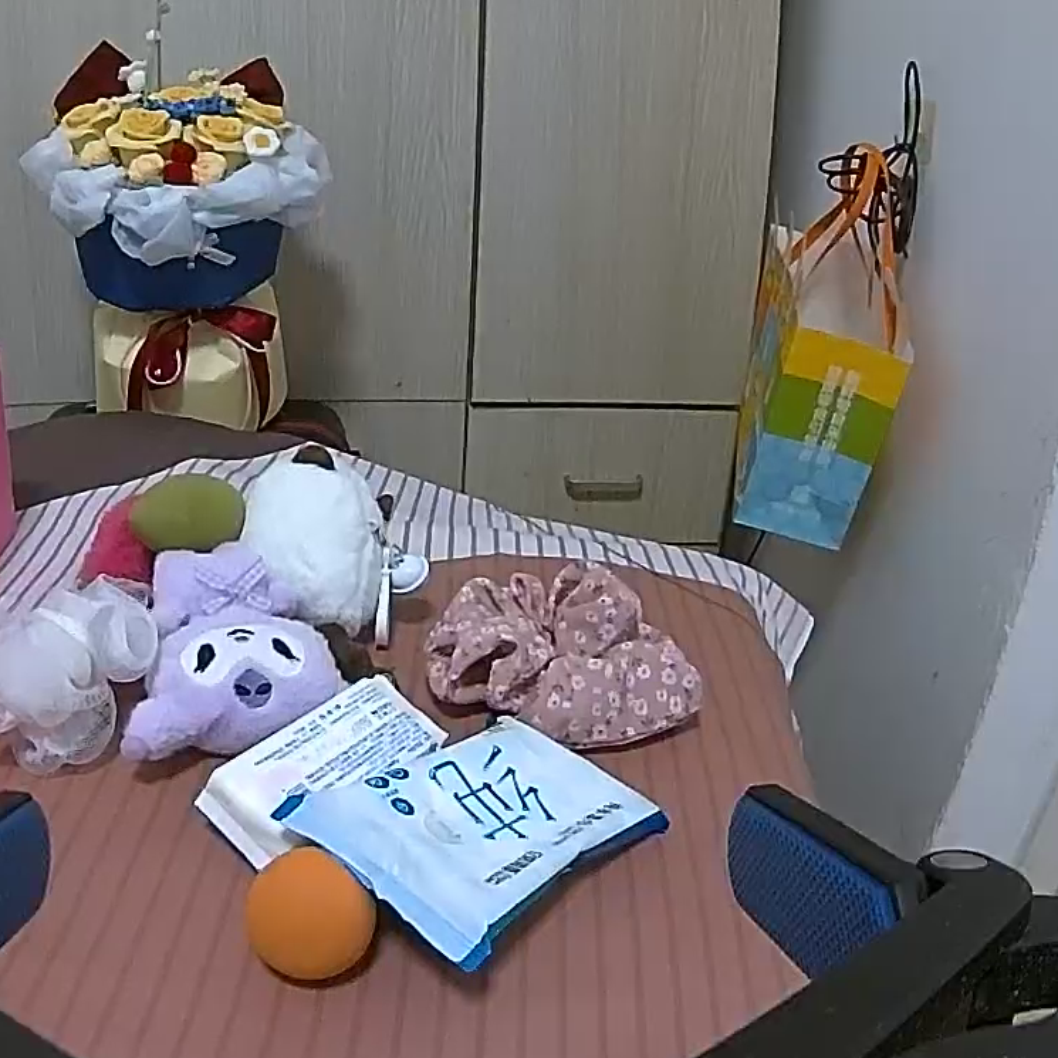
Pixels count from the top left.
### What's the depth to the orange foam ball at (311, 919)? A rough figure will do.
0.30 m.

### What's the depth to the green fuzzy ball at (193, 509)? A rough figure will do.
0.46 m.

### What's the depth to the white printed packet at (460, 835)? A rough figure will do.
0.33 m.

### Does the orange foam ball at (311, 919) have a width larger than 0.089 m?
No.

